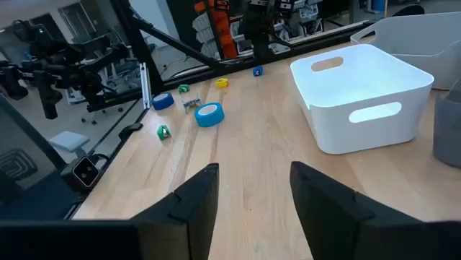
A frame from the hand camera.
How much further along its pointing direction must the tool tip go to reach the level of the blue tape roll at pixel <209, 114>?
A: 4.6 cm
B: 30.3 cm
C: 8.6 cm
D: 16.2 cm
B
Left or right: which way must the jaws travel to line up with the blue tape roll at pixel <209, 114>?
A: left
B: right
A
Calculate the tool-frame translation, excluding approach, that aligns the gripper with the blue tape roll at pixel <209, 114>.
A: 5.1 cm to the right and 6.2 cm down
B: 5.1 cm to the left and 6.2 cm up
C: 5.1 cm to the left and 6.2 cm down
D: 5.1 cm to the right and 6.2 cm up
C
